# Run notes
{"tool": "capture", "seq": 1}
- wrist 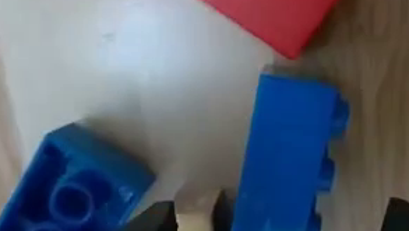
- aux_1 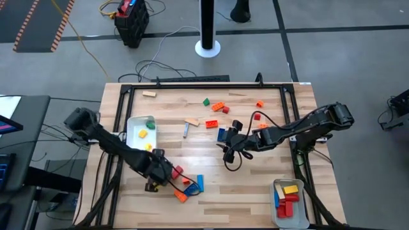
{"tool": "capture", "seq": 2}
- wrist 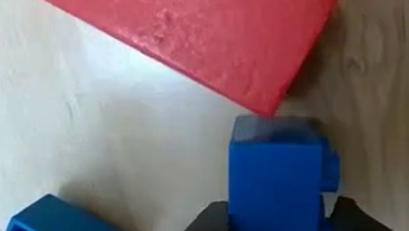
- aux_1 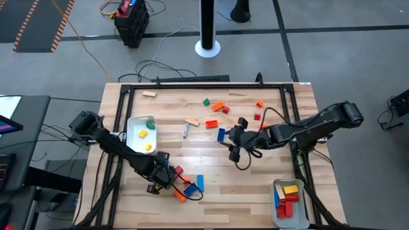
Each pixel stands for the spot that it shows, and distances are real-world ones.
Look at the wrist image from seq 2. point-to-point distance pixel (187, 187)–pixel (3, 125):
56 millimeters
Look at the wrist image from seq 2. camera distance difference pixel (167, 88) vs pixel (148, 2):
34 millimeters
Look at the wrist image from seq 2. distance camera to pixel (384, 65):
114 millimeters
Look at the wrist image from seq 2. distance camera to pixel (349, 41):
115 millimeters
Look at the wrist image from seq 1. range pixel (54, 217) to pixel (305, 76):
86 millimeters
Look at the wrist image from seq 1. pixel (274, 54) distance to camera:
140 millimeters
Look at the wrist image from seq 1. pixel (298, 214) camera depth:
114 millimeters
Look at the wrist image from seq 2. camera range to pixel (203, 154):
126 millimeters
